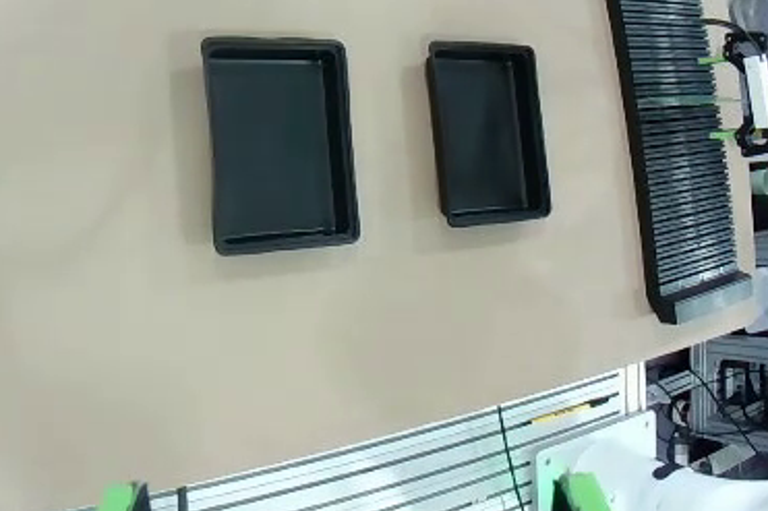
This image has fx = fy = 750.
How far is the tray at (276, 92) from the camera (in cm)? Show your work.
Physical size ≈ 19.0 cm
Edge pixels: (274, 40), (287, 248)
Size in the image = √((287 − 274)² + (248 − 40)²) = 208 px
Depth = focal length × physical size ÷ size in the image = 750 × 19.0 ÷ 208 = 68.5 cm
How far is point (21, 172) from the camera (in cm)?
57.8
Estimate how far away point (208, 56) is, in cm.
62.1
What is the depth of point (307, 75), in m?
0.692
